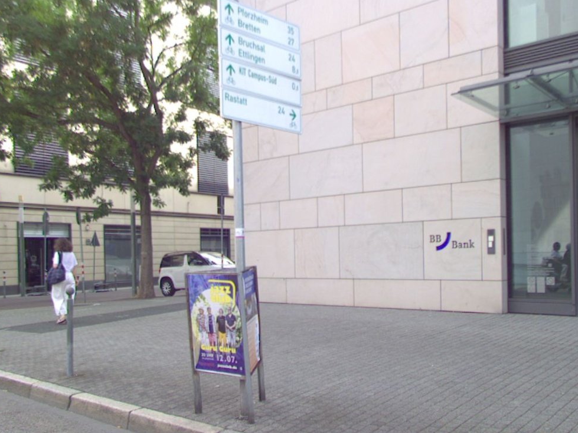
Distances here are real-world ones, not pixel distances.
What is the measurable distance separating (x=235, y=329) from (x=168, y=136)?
16513 mm

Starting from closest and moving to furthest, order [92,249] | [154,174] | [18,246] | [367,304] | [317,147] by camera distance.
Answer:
[367,304], [317,147], [154,174], [18,246], [92,249]

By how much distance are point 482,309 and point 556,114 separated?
11.5 ft

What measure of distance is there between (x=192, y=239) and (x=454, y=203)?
1110 inches

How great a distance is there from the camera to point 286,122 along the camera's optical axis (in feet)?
17.9

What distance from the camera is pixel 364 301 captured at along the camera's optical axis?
40.3 ft

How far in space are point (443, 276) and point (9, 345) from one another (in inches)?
303

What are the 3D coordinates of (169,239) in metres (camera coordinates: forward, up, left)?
(36.12, -1.36, 7.32)

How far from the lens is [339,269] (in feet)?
41.6

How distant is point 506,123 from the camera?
10834 mm

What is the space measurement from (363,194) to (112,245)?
23625 mm

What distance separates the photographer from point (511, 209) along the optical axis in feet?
35.0

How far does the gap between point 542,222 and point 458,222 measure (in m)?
18.5

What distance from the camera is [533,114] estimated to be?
10.2 meters

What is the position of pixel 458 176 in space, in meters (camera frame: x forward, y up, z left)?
(11.07, 0.70, -3.14)

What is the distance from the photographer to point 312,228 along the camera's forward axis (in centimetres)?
1321

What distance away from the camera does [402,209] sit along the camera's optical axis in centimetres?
1179

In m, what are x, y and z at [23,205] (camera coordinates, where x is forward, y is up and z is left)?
(28.47, 0.50, 12.90)

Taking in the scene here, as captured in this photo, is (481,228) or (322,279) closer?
(481,228)

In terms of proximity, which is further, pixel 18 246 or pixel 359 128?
pixel 18 246

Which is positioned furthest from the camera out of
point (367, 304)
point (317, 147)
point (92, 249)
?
point (92, 249)

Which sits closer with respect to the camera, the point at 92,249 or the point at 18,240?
the point at 18,240

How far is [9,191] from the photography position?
2797 cm
